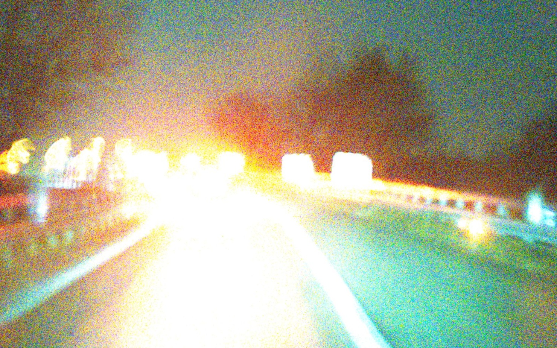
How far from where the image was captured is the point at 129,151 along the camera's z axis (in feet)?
244

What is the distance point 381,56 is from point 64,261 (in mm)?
32057

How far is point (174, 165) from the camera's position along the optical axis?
2428 inches

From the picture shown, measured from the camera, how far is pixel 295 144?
4053cm

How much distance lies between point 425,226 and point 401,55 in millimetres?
23683

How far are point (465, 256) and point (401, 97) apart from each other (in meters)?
27.8

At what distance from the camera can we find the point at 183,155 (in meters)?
61.8

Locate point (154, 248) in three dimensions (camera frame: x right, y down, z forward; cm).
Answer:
(-261, 149, 1286)

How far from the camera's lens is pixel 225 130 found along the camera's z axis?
2178 inches

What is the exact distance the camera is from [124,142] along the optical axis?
74.2 meters

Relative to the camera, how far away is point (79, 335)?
5.97 meters

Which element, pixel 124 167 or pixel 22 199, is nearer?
pixel 22 199

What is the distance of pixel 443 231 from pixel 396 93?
2469 centimetres

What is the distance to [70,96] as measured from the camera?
25.1 meters

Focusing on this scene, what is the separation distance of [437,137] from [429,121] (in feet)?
3.99

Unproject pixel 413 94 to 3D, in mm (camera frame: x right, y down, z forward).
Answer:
(8535, -4756, 38230)

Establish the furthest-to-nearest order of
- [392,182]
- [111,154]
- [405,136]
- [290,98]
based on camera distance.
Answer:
[111,154] > [290,98] > [405,136] > [392,182]

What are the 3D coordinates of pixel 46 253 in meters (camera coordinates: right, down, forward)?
(-4.34, 1.42, 11.41)

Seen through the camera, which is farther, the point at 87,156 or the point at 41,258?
the point at 87,156

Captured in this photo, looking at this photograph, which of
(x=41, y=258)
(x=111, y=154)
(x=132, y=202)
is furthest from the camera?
(x=111, y=154)

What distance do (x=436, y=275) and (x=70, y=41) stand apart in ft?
69.1

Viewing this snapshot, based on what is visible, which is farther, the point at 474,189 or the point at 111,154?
the point at 111,154

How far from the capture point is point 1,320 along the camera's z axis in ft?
21.7
